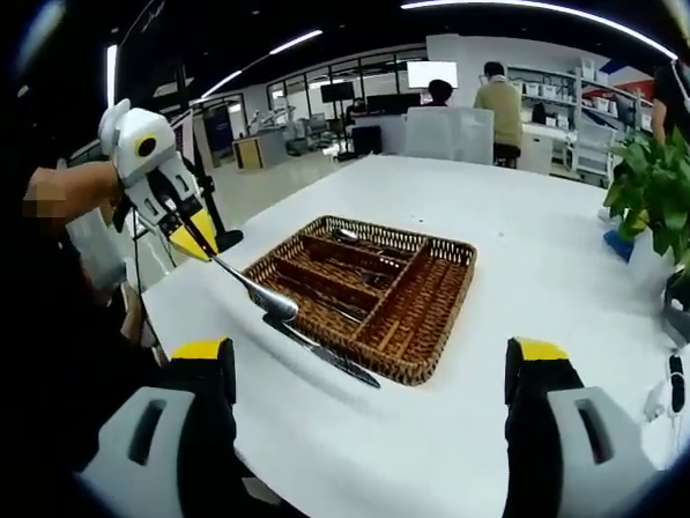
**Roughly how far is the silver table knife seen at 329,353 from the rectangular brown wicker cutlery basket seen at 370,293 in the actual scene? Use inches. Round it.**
4

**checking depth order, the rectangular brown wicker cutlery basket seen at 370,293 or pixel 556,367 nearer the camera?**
pixel 556,367

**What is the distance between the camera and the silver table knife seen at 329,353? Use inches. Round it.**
13

